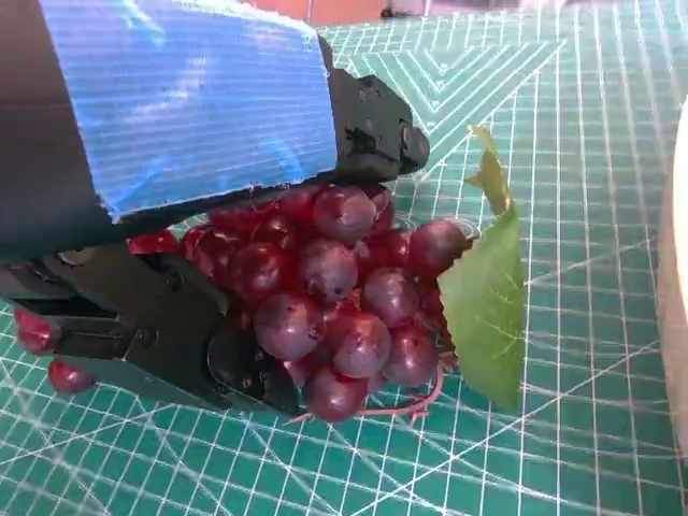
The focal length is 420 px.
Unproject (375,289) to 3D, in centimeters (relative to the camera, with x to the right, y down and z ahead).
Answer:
(0.9, 0.8, 12.0)

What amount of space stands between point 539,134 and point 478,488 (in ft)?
0.490

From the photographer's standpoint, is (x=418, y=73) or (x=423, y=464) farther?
(x=418, y=73)

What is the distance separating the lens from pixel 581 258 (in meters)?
0.148

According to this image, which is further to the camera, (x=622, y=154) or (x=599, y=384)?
(x=622, y=154)

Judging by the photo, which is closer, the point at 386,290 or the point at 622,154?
the point at 386,290

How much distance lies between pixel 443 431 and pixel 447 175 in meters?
0.109

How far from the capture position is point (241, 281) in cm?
11.1

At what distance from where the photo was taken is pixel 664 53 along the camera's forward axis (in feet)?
0.667

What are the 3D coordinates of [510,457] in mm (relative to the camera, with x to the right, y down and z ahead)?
(47, 55, 116)

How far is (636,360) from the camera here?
124 mm

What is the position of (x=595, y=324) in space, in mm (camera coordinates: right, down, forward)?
(80, 20, 133)

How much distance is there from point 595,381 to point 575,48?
0.184m

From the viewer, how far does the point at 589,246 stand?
0.492ft

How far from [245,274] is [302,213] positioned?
0.93 inches

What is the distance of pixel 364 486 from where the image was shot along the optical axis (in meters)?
0.119

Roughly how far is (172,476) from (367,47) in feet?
0.843

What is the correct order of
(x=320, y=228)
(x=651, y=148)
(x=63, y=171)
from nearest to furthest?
(x=63, y=171)
(x=320, y=228)
(x=651, y=148)

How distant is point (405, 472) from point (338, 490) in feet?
0.066

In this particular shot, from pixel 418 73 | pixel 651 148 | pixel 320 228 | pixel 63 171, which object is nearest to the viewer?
pixel 63 171

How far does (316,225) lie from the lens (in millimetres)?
118

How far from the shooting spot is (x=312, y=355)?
114 millimetres

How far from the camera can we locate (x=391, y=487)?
118mm
